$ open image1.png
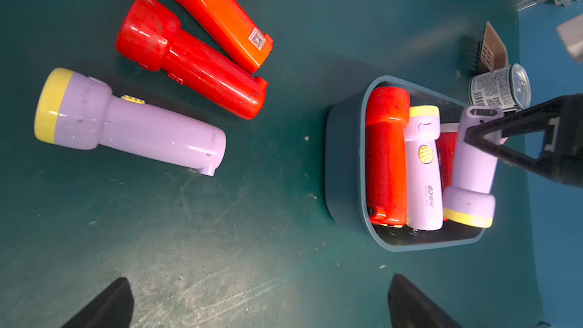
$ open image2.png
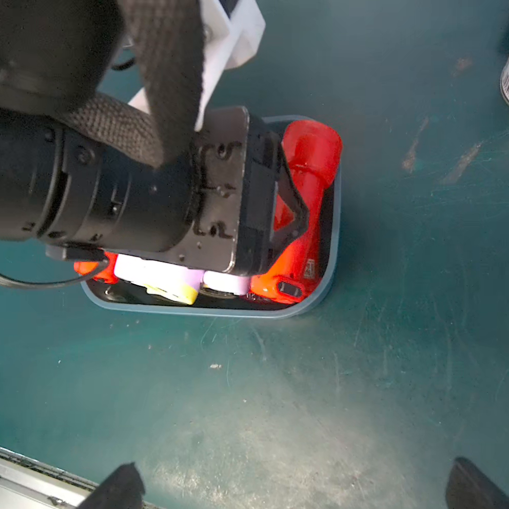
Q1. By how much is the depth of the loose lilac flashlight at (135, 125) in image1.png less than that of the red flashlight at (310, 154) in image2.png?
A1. 7.7 centimeters

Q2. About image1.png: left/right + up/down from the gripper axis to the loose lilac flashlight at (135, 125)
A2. 8.4 centimeters left / 1.2 centimeters up

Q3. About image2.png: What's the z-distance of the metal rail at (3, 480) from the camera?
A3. 37.0 centimeters

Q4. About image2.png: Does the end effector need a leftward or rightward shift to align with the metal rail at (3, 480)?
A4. Left

